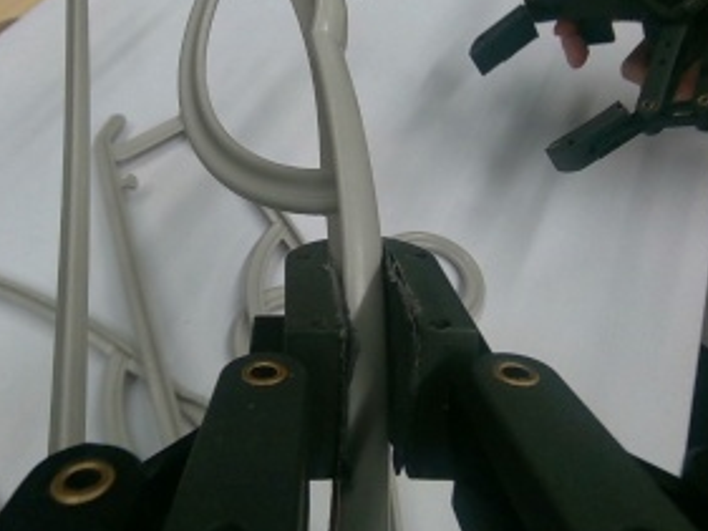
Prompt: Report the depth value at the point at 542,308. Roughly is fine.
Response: 32 cm

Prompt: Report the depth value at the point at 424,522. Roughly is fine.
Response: 26 cm

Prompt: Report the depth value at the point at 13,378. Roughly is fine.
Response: 26 cm

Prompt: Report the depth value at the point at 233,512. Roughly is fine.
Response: 5 cm

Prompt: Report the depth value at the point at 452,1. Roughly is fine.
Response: 44 cm

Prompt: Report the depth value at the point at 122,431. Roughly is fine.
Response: 25 cm

